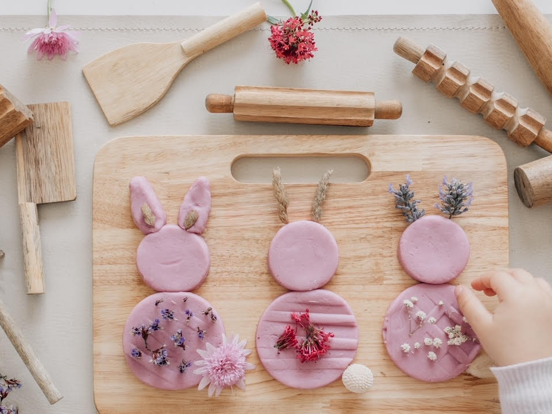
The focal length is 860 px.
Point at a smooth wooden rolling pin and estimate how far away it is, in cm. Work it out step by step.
Pixel: (303, 107)
Edge pixels: (205, 102), (400, 111)
Size in the image = √((400 - 205)² + (111 - 102)²) = 195 px
Real size ≈ 17.0 cm
Distance from the camera = focal length · real size / size in the image = 860 · 17.0 / 195 = 75.0 cm
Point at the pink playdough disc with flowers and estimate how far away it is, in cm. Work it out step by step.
Pixel: (327, 348)
Edge pixels: (264, 366), (352, 310)
Size in the image = √((352 - 264)² + (366 - 310)²) = 104 px
Real size ≈ 9.1 cm
Distance from the camera = focal length · real size / size in the image = 860 · 9.1 / 104 = 75.2 cm
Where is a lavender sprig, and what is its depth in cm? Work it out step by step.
Pixel: (406, 200)
Edge pixels: (400, 184), (415, 220)
Size in the image = √((415 - 400)² + (220 - 184)²) = 39 px
Real size ≈ 3.4 cm
Distance from the camera = focal length · real size / size in the image = 860 · 3.4 / 39 = 75.0 cm
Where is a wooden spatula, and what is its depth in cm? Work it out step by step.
Pixel: (42, 177)
Edge pixels: (28, 293), (53, 102)
Size in the image = √((53 - 28)² + (293 - 102)²) = 193 px
Real size ≈ 17.1 cm
Distance from the camera = focal length · real size / size in the image = 860 · 17.1 / 193 = 76.2 cm
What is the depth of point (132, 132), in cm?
77.1
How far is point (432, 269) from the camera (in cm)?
74.8
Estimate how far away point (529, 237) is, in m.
0.775
